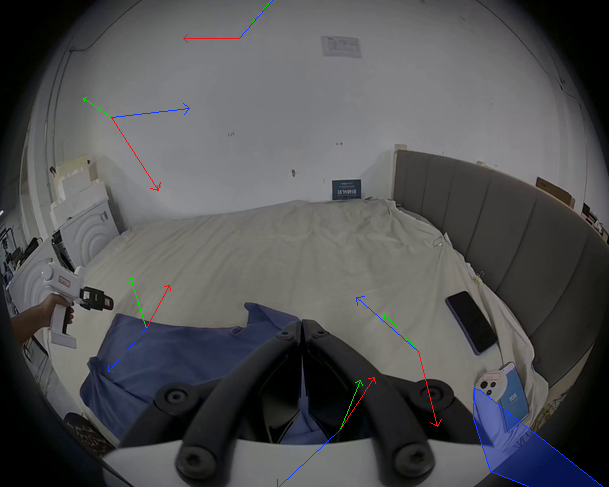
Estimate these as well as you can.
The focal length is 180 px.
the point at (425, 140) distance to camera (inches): 34
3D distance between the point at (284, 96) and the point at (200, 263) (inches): 36
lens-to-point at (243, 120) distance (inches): 32
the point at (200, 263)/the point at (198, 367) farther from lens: point at (200, 263)
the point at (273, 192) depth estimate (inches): 41
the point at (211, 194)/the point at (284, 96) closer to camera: point at (284, 96)
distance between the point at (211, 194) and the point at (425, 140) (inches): 56
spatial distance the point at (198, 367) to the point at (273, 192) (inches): 38
